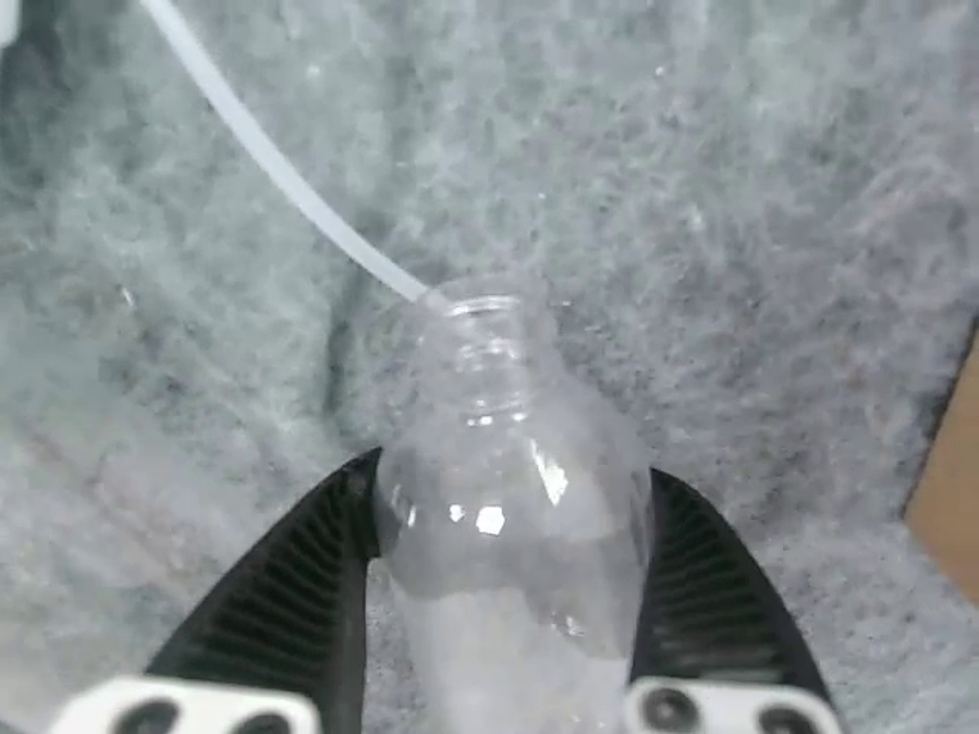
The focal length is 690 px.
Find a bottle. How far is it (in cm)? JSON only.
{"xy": [511, 497], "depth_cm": 11.4}
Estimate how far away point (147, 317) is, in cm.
10.7
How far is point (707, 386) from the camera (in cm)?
12.4
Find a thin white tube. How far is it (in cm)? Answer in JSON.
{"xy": [175, 29], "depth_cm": 9.1}
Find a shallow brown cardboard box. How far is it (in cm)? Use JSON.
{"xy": [943, 508], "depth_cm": 12.5}
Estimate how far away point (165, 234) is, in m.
0.102
